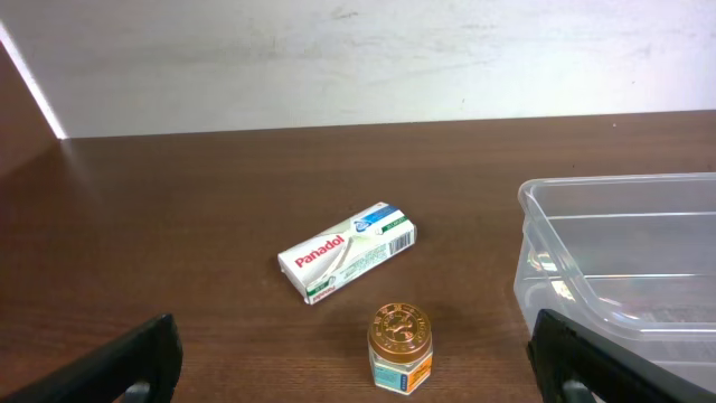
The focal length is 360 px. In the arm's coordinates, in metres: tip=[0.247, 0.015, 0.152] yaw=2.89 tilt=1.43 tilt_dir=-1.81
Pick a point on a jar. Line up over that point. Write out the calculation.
Jar: at (399, 349)
Where the gripper would land: below the picture
Error right in the picture ≈ 0.019 m
Error up in the picture ≈ 0.070 m
Picture right, in the arm's axes = (cos(yaw), sin(yaw)) = (cos(2.89), sin(2.89)) = (-0.969, 0.249)
Picture up, in the arm's axes = (-sin(yaw), cos(yaw)) = (-0.249, -0.969)
Move = error right × picture right + error up × picture up = 0.019 × (-0.969, 0.249) + 0.070 × (-0.249, -0.969) = (-0.036, -0.063) m
Target = tip + move = (0.247, 0.015) + (-0.036, -0.063) = (0.211, -0.048) m
Length of the move = √((-0.036)² + (-0.063)²) = 0.073 m
Already lined up (within 0.02 m)? 0.073 ≥ 0.02, so no
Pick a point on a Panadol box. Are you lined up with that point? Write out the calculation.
Panadol box: at (348, 252)
Where the gripper would land: below the picture
Error right in the picture ≈ -0.017 m
Error up in the picture ≈ 0.182 m
Picture right, in the arm's axes = (cos(yaw), sin(yaw)) = (cos(2.89), sin(2.89)) = (-0.969, 0.249)
Picture up, in the arm's axes = (-sin(yaw), cos(yaw)) = (-0.249, -0.969)
Move = error right × picture right + error up × picture up = -0.017 × (-0.969, 0.249) + 0.182 × (-0.249, -0.969) = (-0.029, -0.181) m
Target = tip + move = (0.247, 0.015) + (-0.029, -0.181) = (0.218, -0.166) m
Length of the move = √((-0.029)² + (-0.181)²) = 0.183 m
Lined up (within 0.02 m)? 0.183 ≥ 0.02, so no
